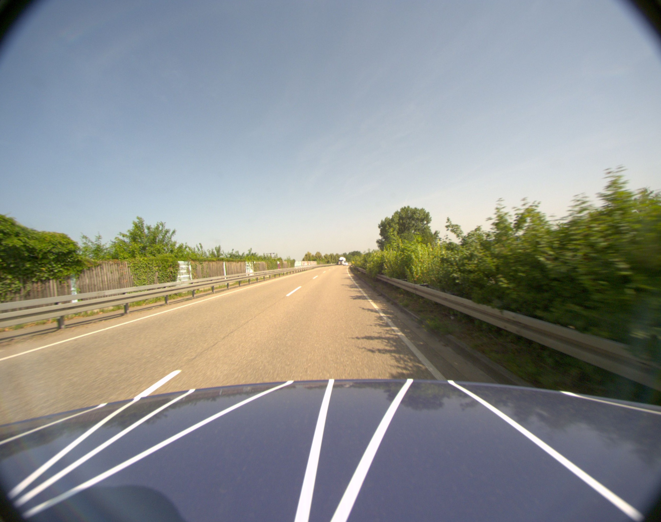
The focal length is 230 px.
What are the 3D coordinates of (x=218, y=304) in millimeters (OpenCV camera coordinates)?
(-4952, 1769, 10132)

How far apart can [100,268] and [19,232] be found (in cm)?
334

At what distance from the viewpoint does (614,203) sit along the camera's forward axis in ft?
8.37

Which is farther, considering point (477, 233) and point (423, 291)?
point (423, 291)

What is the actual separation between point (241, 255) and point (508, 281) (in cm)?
2933

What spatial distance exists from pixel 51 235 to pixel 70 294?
226 centimetres

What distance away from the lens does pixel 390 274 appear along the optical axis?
33.9 feet

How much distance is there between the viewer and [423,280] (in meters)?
7.55

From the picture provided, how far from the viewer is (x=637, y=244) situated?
2.33m

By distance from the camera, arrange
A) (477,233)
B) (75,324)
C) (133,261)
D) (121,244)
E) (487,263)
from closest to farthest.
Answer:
(487,263), (477,233), (75,324), (133,261), (121,244)

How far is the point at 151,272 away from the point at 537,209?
1642 cm

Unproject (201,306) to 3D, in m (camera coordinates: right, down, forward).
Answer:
(-5.47, 1.80, 9.74)

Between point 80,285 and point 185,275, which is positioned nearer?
point 80,285

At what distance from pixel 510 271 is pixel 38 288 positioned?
45.1 feet

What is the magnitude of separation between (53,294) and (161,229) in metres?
8.20

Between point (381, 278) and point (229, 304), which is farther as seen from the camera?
point (381, 278)

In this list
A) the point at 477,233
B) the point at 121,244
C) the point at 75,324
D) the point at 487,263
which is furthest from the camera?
the point at 121,244

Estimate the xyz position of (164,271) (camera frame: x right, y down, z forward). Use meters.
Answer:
(-9.85, 0.47, 13.69)

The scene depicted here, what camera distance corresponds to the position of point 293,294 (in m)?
12.2

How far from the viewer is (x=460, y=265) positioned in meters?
4.77

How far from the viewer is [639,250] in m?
2.07

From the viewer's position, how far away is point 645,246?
93.1 inches

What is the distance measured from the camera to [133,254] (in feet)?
45.6
